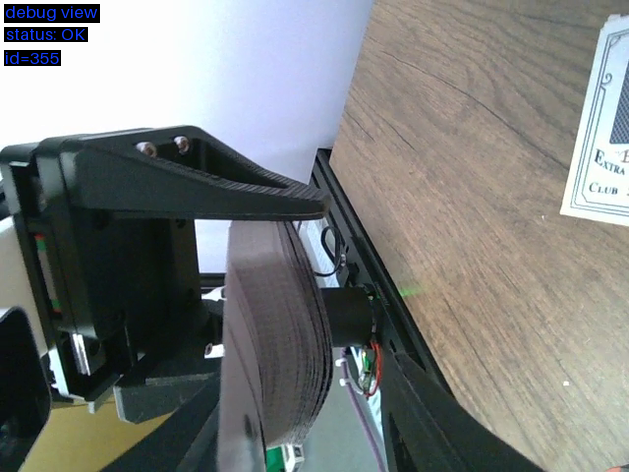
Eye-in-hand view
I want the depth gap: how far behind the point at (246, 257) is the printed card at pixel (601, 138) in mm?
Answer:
82mm farther.
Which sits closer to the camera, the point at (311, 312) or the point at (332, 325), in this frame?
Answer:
It's the point at (311, 312).
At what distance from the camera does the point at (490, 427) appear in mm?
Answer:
Estimated at 260mm.
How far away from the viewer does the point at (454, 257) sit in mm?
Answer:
The point at (454, 257) sits about 301mm away.
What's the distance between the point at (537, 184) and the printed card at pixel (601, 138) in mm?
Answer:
~57mm
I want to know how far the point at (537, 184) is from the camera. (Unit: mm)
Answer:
Estimated at 231mm.
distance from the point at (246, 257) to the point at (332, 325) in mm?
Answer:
Close to 295mm.
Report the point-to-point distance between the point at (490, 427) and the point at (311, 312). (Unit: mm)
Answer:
Best guess: 232mm.
